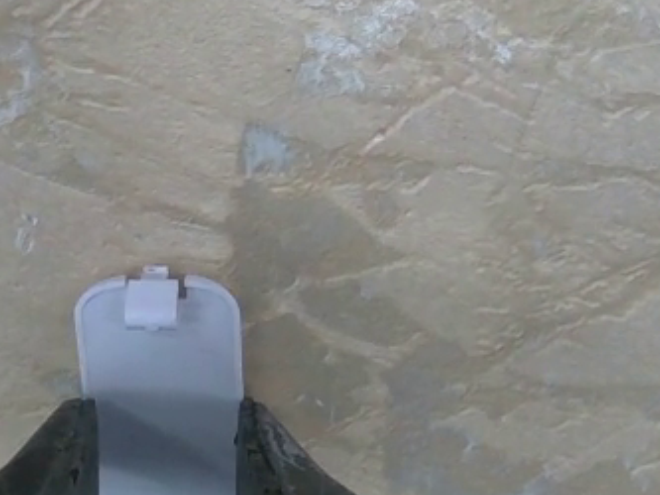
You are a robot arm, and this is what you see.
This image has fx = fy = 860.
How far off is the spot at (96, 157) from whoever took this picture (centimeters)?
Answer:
13.2 centimeters
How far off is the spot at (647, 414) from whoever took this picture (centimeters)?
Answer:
16.4 centimeters
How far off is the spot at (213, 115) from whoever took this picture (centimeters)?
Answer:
13.3 centimeters
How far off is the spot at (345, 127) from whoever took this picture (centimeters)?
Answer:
13.7 centimeters
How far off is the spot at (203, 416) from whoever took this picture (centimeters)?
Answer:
14.8 centimeters
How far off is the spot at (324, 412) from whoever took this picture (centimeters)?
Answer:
15.5 centimeters
